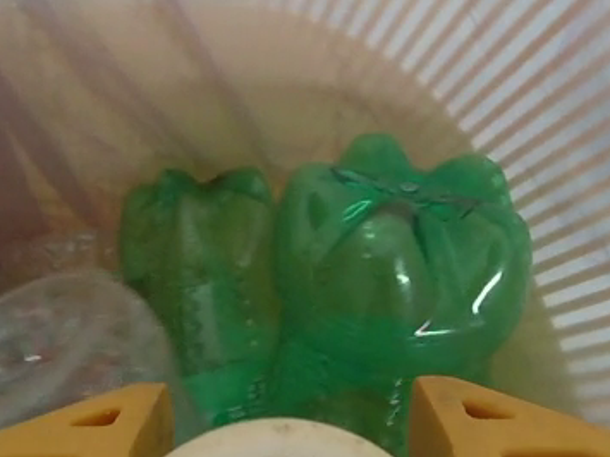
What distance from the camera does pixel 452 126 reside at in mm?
179

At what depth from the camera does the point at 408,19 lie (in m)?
0.168

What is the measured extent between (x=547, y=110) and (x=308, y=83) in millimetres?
71

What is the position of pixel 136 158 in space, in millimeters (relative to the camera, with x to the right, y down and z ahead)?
(-58, -24, 231)

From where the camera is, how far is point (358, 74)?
18.8cm

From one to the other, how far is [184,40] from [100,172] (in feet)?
0.226

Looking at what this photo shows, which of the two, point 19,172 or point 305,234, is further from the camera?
point 19,172

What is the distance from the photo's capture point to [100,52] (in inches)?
7.64

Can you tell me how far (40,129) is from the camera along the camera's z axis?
0.219 metres

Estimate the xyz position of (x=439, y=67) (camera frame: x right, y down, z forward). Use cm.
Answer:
(3.4, -4.1, 17.2)

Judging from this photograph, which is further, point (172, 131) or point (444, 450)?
point (172, 131)

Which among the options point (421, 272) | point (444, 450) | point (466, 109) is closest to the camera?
point (444, 450)

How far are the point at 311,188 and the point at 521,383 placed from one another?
76 mm

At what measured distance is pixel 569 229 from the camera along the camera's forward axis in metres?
0.158

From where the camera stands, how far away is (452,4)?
158mm

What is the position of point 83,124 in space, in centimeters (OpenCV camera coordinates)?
(-7.3, -3.4, 21.9)

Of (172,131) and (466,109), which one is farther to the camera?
(172,131)

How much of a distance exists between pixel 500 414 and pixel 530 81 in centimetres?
9.6

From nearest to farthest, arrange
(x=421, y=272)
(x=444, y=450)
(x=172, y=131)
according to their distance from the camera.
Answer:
(x=444, y=450) < (x=421, y=272) < (x=172, y=131)

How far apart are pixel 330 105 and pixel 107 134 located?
78 millimetres

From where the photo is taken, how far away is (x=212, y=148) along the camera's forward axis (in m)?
0.223

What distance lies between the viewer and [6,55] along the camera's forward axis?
7.49 inches

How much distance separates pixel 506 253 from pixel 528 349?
0.040m
